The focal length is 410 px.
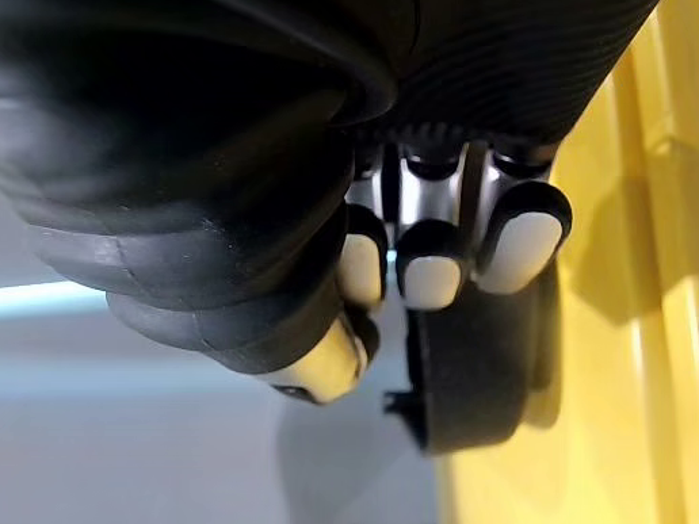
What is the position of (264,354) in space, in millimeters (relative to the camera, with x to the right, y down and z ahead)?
(-16, 18, 77)

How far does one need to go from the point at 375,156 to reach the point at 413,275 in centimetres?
3.7

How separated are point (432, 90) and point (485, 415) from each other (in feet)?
0.592

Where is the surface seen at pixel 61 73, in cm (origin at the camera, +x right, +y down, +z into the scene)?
(-2.7, -1.8, 4.1)

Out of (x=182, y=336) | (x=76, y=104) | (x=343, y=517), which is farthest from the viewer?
(x=343, y=517)

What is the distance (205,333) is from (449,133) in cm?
7.1

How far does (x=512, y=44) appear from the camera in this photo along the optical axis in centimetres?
7.5

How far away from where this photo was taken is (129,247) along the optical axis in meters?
0.056

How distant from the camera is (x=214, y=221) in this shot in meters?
0.055

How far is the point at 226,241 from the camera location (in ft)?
0.187

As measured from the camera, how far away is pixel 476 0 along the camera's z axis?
66 mm

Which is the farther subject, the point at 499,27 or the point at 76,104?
the point at 499,27

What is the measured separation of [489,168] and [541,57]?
3.9 cm

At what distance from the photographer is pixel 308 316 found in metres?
0.076

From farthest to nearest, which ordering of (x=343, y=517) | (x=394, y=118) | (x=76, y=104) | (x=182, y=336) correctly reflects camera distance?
(x=343, y=517)
(x=394, y=118)
(x=182, y=336)
(x=76, y=104)

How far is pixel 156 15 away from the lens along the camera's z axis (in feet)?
0.139

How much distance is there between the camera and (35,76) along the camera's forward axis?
4.1 cm

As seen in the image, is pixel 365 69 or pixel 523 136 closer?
pixel 365 69

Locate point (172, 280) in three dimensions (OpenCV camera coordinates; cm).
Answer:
(-2.5, 0.3, 5.9)

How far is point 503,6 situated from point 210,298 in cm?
6.4

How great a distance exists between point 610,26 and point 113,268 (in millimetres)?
90

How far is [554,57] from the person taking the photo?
3.09 inches
